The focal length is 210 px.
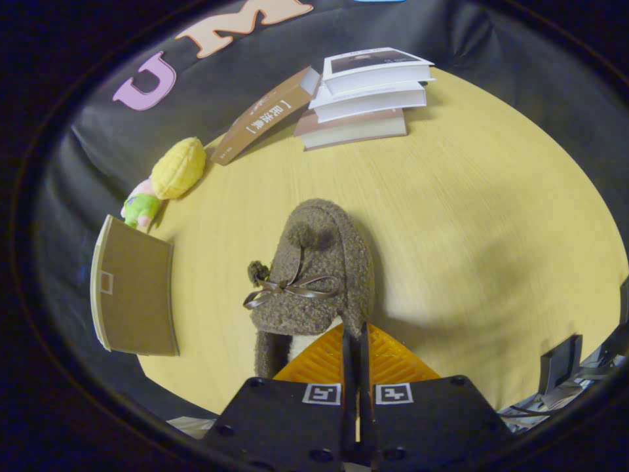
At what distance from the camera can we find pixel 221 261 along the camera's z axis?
0.327 meters

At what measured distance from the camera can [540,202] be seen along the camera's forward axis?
0.505 ft

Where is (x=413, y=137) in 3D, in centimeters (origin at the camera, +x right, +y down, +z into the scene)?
(13.5, -16.8, 25.9)

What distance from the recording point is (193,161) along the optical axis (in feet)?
1.418

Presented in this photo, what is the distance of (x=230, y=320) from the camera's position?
28.0 centimetres

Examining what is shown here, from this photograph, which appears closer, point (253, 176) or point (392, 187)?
point (392, 187)

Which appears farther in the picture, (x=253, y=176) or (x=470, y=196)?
(x=253, y=176)

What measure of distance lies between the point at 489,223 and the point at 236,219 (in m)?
0.362

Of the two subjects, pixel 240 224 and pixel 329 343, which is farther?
pixel 240 224

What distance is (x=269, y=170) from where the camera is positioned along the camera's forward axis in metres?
0.351

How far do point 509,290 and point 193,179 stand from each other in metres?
0.624

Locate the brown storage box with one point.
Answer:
[135,295]

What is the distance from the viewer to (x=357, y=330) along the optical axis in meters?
0.123

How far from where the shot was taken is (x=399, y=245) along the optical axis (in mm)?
220

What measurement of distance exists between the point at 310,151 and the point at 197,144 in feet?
1.149

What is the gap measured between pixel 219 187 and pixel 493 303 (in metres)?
0.490

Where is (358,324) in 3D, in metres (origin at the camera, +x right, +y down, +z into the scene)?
(0.026, 0.066, 0.126)

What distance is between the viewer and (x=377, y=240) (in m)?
0.233

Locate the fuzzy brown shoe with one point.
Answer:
(318,269)
